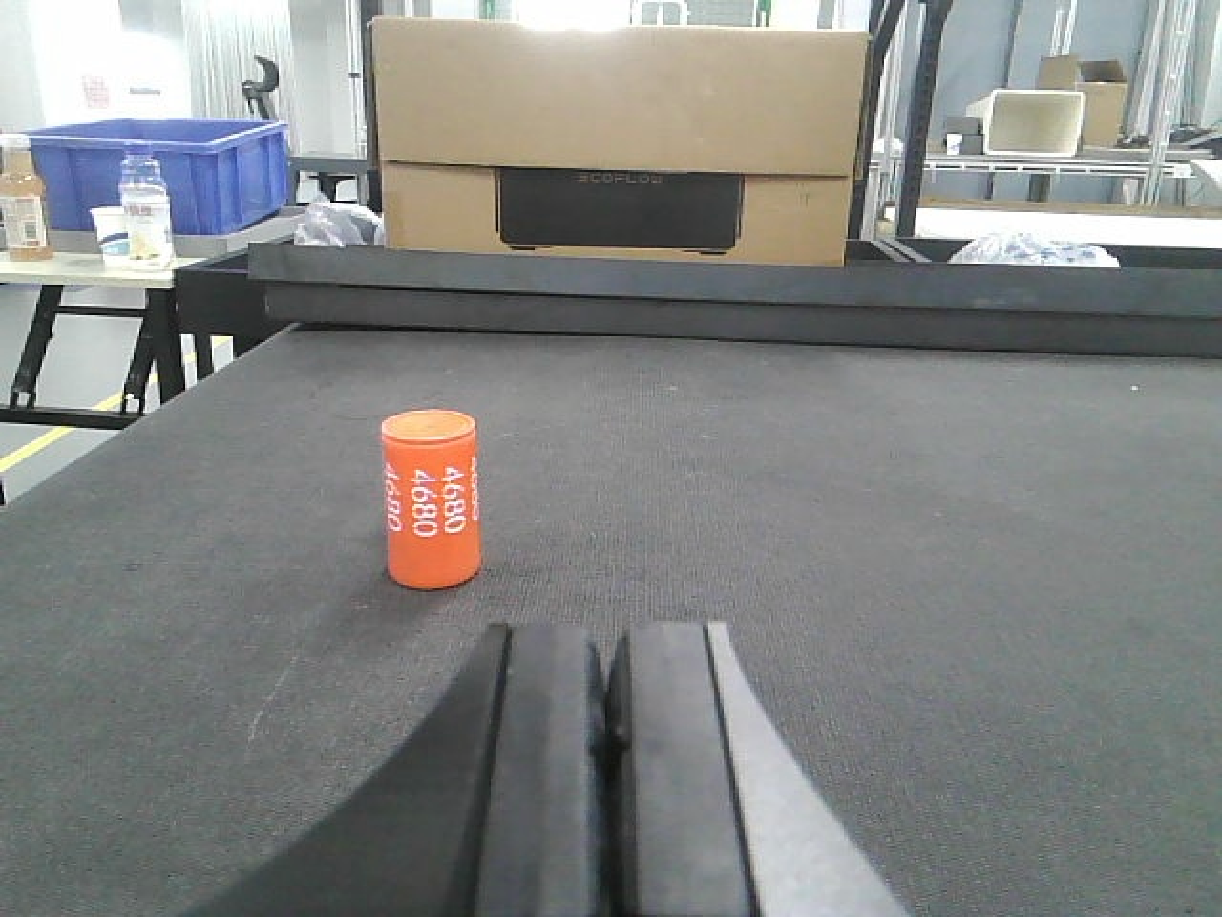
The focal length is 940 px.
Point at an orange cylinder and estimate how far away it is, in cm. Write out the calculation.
Location: (430, 497)
Opposite edges: (427, 409), (436, 589)
Apparent span = √((436 − 427)² + (589 − 409)²) = 180 px
True span ≈ 8.7 cm
Distance = focal length × true span ÷ apparent span = 940 × 8.7 ÷ 180 = 45.4 cm
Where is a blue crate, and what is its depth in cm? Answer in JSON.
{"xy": [163, 161], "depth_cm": 145.3}
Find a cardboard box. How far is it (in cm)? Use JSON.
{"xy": [615, 140], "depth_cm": 89.5}
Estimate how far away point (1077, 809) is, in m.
0.33
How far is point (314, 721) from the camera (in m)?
0.36
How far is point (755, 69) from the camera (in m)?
0.88
